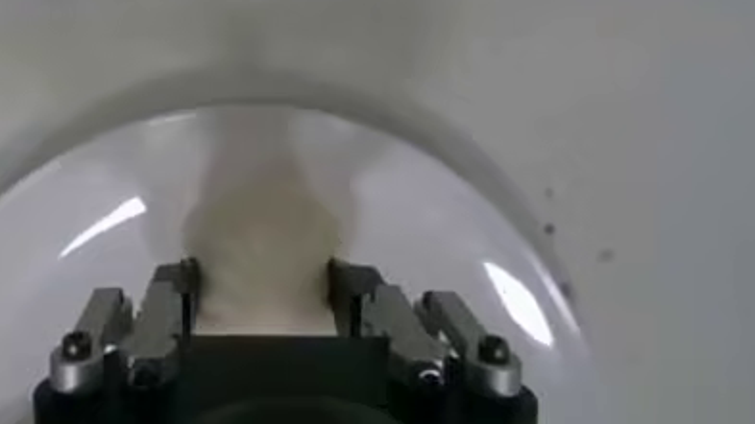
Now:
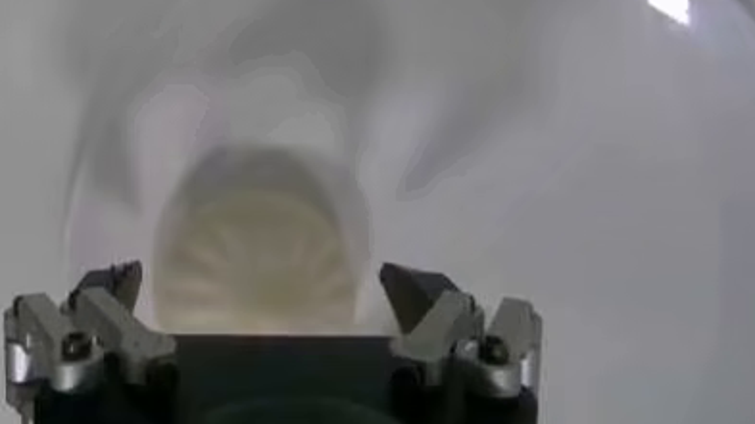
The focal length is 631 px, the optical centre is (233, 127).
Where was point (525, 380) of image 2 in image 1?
on the gripper
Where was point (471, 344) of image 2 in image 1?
on the gripper
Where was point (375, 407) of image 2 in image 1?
on the gripper
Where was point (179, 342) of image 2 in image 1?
on the gripper
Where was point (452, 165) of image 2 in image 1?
hidden
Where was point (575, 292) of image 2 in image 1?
out of view
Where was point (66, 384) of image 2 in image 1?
on the gripper
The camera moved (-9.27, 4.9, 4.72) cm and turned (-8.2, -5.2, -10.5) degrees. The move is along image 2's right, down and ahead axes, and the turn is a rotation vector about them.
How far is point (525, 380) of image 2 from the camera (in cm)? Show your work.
Same point in image 1: it moves with the camera, so can't triangulate
Estimated depth ≈ 14.4 cm
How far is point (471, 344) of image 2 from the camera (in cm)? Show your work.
Same point in image 1: it moves with the camera, so can't triangulate
Estimated depth ≈ 15.4 cm
